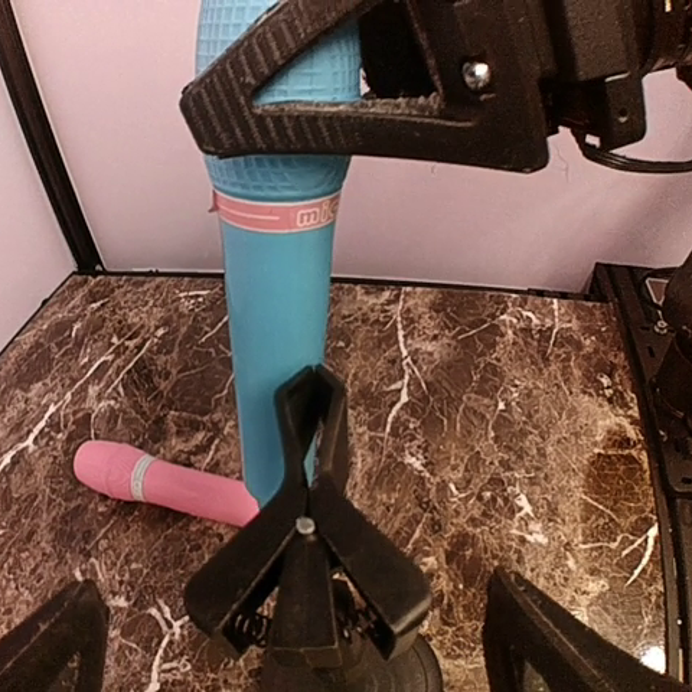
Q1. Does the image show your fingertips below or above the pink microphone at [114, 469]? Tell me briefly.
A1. The fingertips appear below the pink microphone at [114, 469] in the image.

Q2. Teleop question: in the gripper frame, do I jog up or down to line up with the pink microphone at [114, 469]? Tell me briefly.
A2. The gripper should go down.

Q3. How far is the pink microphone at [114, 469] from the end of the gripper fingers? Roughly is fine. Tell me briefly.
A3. The pink microphone at [114, 469] sits 30cm from the gripper's fingertips.

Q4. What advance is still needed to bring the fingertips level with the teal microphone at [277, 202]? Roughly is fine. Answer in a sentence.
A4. Counting only the direction the gripper points, the teal microphone at [277, 202] is ahead of the jaw tips by 6cm.

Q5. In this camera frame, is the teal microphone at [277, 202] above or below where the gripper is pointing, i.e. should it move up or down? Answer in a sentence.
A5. Going by the hand-eye camera, the hand must shift toward the teal microphone at [277, 202] up.

